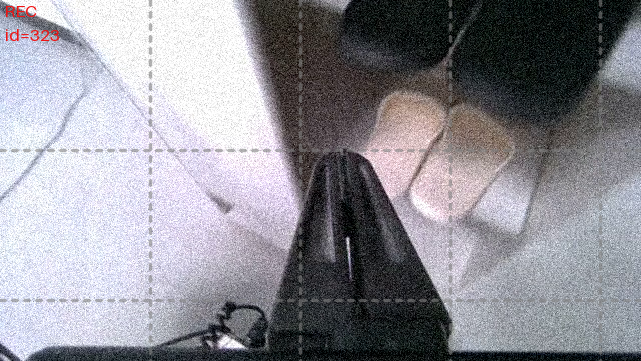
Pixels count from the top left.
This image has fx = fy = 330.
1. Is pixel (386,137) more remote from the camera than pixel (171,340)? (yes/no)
No
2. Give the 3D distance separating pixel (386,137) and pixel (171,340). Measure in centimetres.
63.6 centimetres
